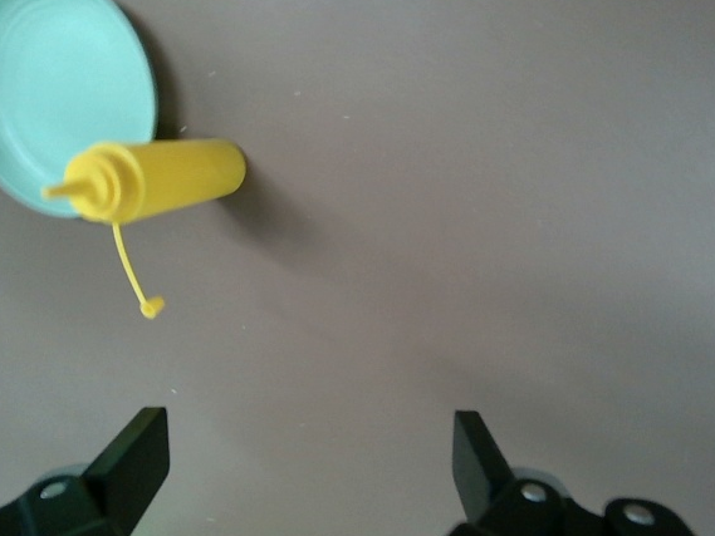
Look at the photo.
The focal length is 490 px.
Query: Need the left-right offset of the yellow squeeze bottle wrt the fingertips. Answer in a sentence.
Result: The lateral shift required before the jaws line up with the yellow squeeze bottle is 113 mm left.
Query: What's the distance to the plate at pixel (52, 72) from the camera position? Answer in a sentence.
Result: The camera is separated from the plate by 421 mm.
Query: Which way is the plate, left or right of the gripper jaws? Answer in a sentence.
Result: The lateral correction needed for the plate is to the left.
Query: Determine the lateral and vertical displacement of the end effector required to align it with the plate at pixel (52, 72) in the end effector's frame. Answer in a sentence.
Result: The sideways and vertical offset from the gripper's axis to the plate at pixel (52, 72) is 244 mm left and 179 mm up.
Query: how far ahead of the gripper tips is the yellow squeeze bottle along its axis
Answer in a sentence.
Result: The approach depth from the fingertips to the yellow squeeze bottle is about 112 mm.
